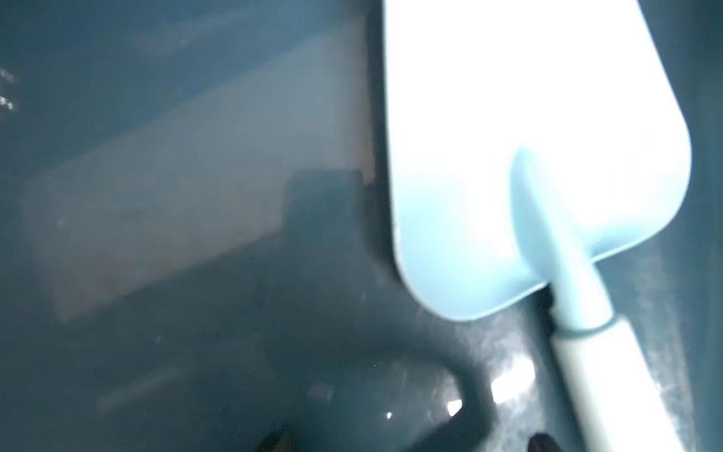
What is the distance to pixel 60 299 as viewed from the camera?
9.8 centimetres

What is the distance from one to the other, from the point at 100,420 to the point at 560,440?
0.106m

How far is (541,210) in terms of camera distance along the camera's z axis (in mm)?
95

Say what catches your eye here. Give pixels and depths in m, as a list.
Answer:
- handle (631, 440): 0.091 m

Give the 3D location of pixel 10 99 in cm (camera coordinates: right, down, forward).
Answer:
(-7.0, -2.4, 9.5)

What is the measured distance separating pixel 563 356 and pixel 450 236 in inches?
1.44

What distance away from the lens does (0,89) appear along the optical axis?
95 mm

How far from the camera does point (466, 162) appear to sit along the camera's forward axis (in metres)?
0.096

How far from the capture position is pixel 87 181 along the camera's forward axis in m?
0.096

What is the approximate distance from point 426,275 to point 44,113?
85 millimetres

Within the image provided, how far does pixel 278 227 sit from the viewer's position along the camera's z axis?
9.8cm

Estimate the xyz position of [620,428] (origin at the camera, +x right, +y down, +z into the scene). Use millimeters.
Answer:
(57, 42, 92)

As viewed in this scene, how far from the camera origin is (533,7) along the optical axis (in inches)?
3.59

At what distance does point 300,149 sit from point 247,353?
44mm

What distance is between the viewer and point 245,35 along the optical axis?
95mm
